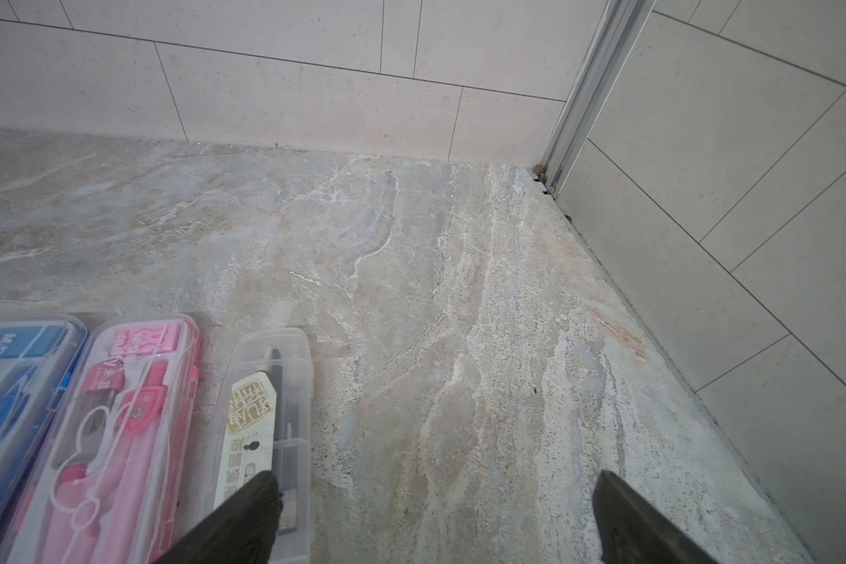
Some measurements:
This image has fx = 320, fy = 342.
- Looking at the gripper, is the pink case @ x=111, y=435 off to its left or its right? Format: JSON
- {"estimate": "left"}
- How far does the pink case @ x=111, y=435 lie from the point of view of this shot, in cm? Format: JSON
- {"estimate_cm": 15.0}
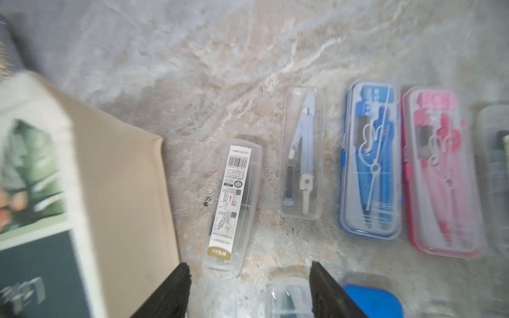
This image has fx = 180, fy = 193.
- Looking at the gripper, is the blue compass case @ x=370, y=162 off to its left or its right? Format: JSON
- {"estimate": "right"}
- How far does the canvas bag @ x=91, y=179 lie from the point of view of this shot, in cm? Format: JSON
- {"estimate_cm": 12.6}
